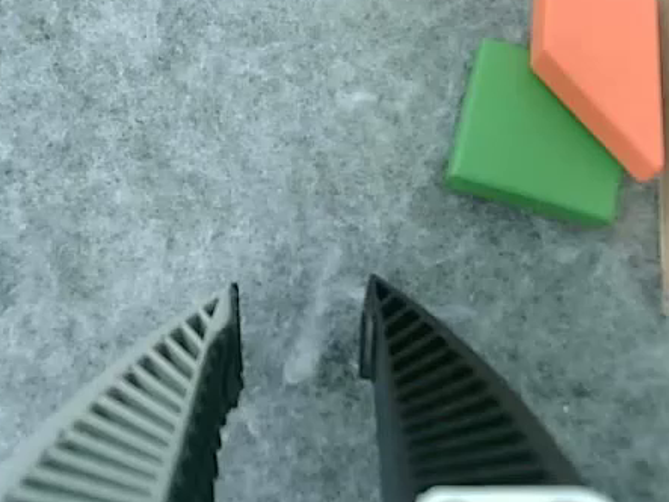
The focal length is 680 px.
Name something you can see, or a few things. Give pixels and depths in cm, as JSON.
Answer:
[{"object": "green triangle", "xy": [527, 141], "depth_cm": 14.7}]

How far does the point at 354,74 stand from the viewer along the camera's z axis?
0.16m

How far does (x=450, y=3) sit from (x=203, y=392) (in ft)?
0.36

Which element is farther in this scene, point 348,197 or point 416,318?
point 348,197

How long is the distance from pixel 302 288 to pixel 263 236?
1.5 centimetres

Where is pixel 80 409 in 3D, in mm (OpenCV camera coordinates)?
(-35, 22, 96)

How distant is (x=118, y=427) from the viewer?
97mm

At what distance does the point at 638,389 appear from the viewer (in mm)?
149

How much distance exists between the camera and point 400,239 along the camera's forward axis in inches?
6.03

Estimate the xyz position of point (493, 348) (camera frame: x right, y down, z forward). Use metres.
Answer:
(0.034, 0.021, 0.150)

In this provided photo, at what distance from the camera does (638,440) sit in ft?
0.48

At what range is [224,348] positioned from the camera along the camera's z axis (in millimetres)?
117

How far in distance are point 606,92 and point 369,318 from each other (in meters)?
0.07

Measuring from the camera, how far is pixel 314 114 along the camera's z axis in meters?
0.16

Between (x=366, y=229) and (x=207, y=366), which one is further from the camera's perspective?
(x=366, y=229)

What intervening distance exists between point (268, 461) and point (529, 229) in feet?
0.25

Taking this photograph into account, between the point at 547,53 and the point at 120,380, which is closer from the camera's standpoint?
the point at 120,380

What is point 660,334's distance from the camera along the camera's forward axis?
0.15m
